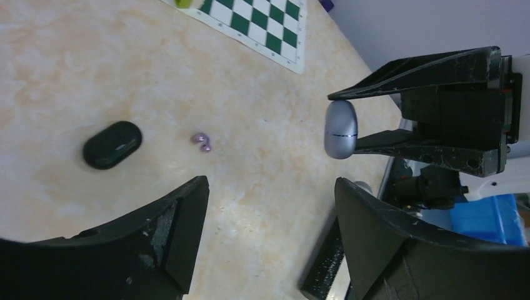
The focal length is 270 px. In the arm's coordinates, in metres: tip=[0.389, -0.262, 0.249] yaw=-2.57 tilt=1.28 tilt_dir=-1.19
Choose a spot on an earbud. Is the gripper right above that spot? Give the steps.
Earbud: at (199, 137)
Where the gripper would land: (168, 220)
Offset right in the picture ≈ 0.025 m
Offset up in the picture ≈ 0.111 m
Picture right, in the arm's axes = (cos(yaw), sin(yaw)) = (cos(-2.57), sin(-2.57)) = (-0.841, -0.541)
Picture up, in the arm's axes = (-sin(yaw), cos(yaw)) = (0.541, -0.841)
Move = offset right × picture right + offset up × picture up = 0.025 × (-0.841, -0.541) + 0.111 × (0.541, -0.841) = (0.039, -0.107) m
Target = tip + move = (0.389, -0.262) + (0.039, -0.107) = (0.428, -0.369) m
Distance to move = √(0.039² + (-0.107)²) = 0.114 m
Lined up (within 0.02 m)? 0.114 ≥ 0.02, so no
